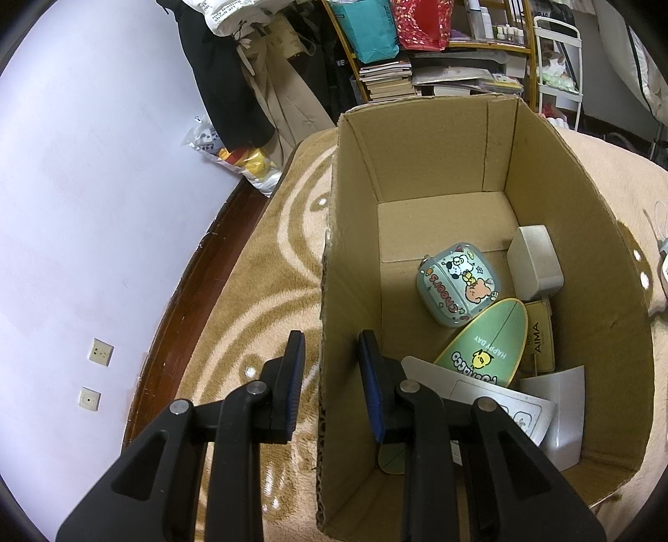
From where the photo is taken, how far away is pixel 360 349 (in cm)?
10.8

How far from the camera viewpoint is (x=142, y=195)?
0.727m

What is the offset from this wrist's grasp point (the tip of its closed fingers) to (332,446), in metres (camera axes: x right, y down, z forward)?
(0.001, 0.030, -0.050)

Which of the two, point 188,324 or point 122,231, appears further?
point 188,324

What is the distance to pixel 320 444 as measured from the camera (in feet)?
0.244

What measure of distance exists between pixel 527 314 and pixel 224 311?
304 mm

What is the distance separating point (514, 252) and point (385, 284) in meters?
0.110

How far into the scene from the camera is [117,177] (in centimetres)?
62.2

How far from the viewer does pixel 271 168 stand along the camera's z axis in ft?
3.180

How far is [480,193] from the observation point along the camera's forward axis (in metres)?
0.216

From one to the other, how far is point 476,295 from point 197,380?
294 millimetres

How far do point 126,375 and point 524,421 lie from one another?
3.837ft

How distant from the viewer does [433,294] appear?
0.167m

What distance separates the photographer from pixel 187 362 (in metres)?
0.864

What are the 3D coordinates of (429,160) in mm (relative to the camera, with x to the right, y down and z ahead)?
(85, -96, 195)

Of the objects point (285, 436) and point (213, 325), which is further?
point (213, 325)

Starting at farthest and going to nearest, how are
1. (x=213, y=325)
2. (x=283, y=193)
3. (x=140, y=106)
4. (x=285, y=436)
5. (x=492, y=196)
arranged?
(x=140, y=106), (x=283, y=193), (x=213, y=325), (x=492, y=196), (x=285, y=436)

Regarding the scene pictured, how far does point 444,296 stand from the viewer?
16.2 cm

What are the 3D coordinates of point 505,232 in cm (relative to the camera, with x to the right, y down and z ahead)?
(15.7, -3.5, 18.9)

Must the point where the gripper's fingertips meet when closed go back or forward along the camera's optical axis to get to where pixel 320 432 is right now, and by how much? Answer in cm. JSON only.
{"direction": "back", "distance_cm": 5.4}

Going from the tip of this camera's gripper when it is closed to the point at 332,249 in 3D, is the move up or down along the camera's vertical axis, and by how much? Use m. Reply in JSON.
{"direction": "up", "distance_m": 0.045}

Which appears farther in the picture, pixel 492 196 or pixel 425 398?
pixel 492 196

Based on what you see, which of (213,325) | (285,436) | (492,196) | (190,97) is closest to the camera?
(285,436)

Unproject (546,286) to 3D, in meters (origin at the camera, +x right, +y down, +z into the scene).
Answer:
(0.139, 0.009, 0.122)

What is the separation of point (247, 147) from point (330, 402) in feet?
3.197

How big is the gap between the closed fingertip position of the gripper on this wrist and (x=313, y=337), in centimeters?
10.5

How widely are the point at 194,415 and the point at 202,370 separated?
0.232 metres
